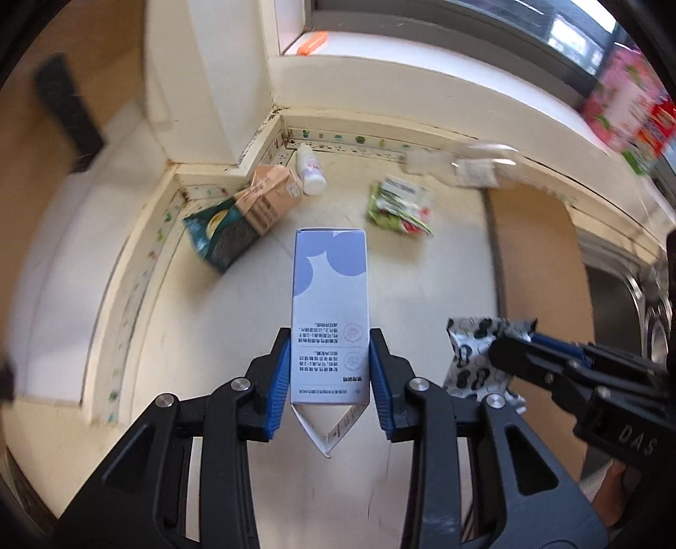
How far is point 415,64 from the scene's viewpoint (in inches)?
8.93

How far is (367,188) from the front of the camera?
0.948ft

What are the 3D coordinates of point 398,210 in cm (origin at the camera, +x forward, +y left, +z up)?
(26.1, -6.6, 6.1)

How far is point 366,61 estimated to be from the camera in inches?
9.16

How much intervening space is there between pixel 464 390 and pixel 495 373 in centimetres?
2.4

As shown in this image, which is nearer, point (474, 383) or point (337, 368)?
point (337, 368)

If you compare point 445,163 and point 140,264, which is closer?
point 140,264

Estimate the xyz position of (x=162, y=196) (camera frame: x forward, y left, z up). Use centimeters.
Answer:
(24.9, 20.1, 8.6)

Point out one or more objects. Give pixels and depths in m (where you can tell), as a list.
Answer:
- metal sink [625, 313]
- small white bottle [310, 175]: 0.257 m
- dark green bag [219, 235]: 0.216 m
- green wrapper [399, 205]: 0.264 m
- tan carton [270, 199]: 0.237 m

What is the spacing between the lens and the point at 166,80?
153 mm

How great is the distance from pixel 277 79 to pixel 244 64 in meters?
0.072

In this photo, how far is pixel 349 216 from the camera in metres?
0.273

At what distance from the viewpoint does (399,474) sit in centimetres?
16.9

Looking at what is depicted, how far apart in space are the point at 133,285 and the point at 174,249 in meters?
0.066

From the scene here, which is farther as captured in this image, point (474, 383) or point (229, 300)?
point (229, 300)

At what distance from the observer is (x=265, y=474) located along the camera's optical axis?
171 millimetres

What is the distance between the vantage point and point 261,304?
23.7 cm

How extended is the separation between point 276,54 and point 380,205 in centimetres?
22.9
